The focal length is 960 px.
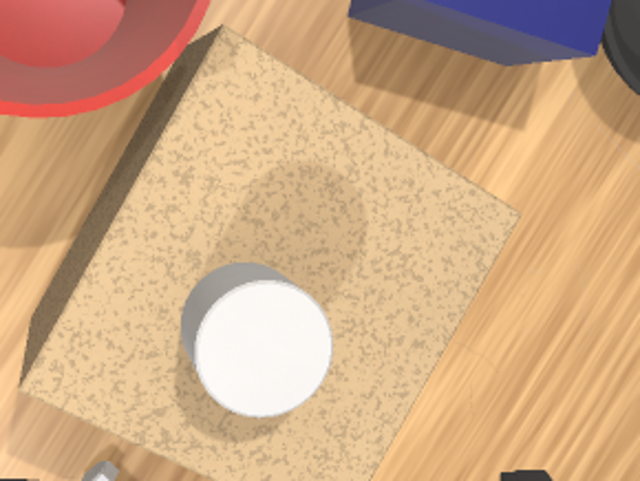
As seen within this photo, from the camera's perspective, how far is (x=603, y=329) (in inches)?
14.93

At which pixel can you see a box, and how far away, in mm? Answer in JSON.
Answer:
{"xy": [290, 215], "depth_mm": 247}

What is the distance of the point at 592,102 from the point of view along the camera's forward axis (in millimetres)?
365

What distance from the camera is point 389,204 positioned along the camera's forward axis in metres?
0.253

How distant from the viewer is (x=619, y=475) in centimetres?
39.0

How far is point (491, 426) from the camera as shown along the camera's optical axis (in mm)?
372

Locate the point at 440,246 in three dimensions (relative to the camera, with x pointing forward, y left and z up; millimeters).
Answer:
(258, -33, -2)

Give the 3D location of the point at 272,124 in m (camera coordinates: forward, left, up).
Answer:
(0.243, 0.012, 0.029)

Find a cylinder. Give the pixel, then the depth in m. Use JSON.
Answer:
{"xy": [257, 340], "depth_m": 0.218}

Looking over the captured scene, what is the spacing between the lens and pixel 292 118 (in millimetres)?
244

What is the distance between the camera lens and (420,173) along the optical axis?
0.834 feet

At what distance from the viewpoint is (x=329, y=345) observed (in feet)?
0.729
